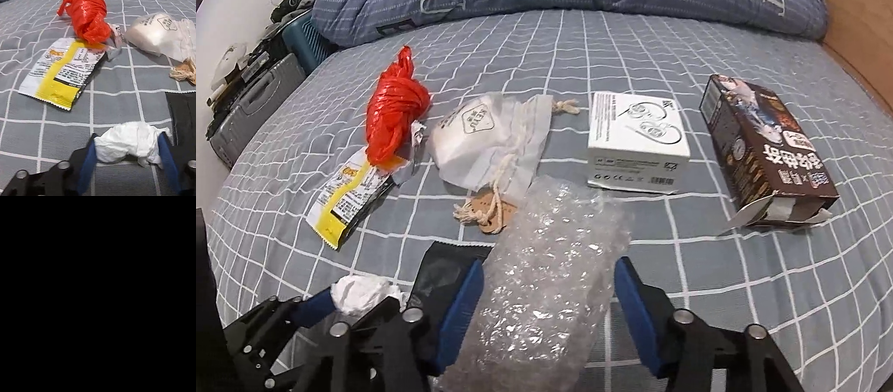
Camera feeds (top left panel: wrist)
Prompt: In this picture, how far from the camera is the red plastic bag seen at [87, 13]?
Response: 17.6 centimeters.

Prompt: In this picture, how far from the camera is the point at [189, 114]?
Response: 12.2 centimeters.

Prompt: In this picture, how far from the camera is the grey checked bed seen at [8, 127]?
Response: 13.5 centimeters.

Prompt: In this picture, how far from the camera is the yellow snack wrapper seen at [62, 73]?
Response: 15.8 centimeters.

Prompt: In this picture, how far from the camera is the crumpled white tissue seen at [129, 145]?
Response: 10.1 centimeters.

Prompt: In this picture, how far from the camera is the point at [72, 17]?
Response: 19.0 centimeters.

